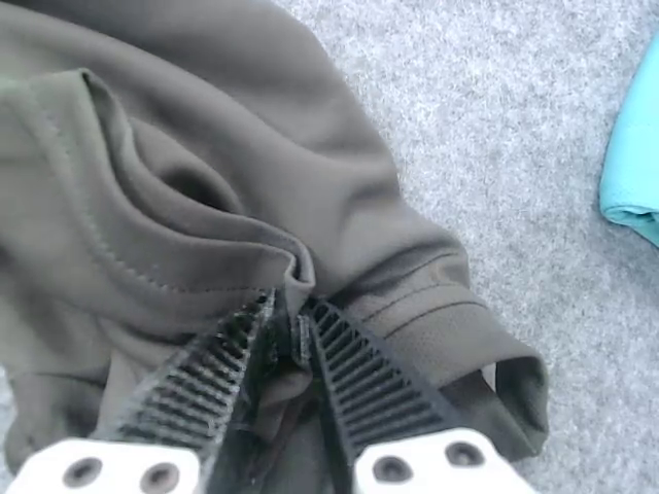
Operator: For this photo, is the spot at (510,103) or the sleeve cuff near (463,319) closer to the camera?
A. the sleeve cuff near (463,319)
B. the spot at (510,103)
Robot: A. the sleeve cuff near (463,319)
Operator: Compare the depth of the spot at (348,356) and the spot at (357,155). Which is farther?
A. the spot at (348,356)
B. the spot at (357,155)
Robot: B. the spot at (357,155)
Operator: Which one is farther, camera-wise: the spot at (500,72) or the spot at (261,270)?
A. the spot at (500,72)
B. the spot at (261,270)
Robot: A. the spot at (500,72)
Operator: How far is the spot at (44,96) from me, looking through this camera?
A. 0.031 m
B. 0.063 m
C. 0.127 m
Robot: C. 0.127 m
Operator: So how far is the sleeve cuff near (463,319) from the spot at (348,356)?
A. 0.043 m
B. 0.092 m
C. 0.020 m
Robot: A. 0.043 m
